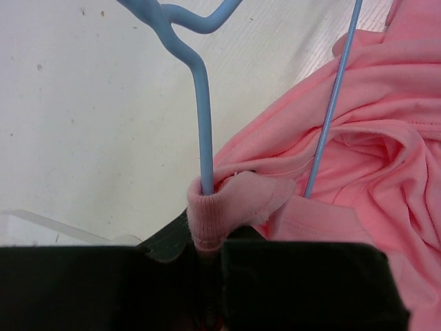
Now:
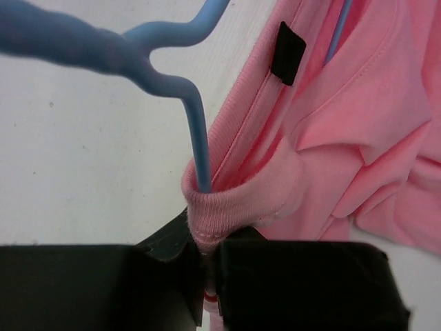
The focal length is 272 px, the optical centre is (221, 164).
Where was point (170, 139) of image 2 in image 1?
[166, 134]
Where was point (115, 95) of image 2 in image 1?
[114, 77]
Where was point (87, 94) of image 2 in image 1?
[83, 68]
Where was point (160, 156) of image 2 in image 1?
[154, 148]
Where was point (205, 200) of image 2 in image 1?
moved
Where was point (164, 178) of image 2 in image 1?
[154, 170]
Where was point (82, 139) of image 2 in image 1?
[72, 112]
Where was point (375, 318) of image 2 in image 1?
on the gripper
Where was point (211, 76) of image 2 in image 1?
[217, 85]
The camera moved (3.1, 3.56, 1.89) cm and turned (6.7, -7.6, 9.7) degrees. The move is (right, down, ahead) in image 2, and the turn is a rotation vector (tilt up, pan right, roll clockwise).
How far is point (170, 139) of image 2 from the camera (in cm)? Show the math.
Same point in image 1: (166, 134)
Lens distortion: small
Without the rotation = (166, 134) rotated by (-6.7, 7.6, -9.7) degrees = (201, 173)
Disparity in y = 173 - 139 = 34 px
Pixels from centre = 173 - 164 = 9 px
Depth = (focal length * move down - pixels from centre * move ahead) / disparity = (272 * 3.56 - 9 * 1.89) / 34 = (968.32 - 17.01) / 34 = 951.31 / 34 = 28.0 cm
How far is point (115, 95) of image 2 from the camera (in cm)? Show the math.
Same point in image 1: (114, 77)
Lens distortion: small
Without the rotation = (114, 77) rotated by (-6.7, 7.6, -9.7) degrees = (146, 129)
Disparity in y = 129 - 95 = 34 px
Pixels from centre = 129 - 164 = -35 px
Depth = (focal length * move down - pixels from centre * move ahead) / disparity = (272 * 3.56 - (-35) * 1.89) / 34 = (968.32 - (-66.15)) / 34 = 1034.47 / 34 = 30.4 cm
